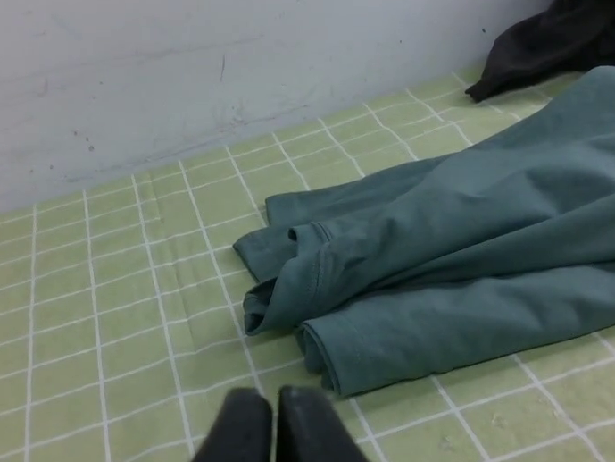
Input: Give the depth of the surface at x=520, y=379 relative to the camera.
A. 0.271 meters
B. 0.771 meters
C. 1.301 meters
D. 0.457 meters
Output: D
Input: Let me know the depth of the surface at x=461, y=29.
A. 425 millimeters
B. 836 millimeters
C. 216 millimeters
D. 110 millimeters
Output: B
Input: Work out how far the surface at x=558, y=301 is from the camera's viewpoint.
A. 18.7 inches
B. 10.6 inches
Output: A
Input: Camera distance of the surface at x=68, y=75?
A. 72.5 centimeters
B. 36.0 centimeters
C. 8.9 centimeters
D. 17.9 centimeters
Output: A
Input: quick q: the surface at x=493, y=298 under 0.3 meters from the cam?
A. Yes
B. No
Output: B
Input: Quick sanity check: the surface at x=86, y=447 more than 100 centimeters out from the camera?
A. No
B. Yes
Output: A
